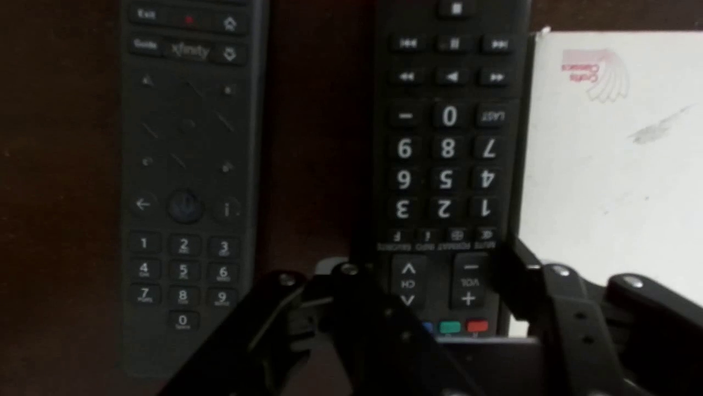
**What distance is point (321, 38) from the camera at in centimeters? Number only.**
14.8

**Check: point (580, 27) nearer than 30 cm to camera? Return a boolean.**
true

**Estimate how far from the lens the xfinity remote controller at (189, 165) is. Give it in centimeters. Number only.**
13.4

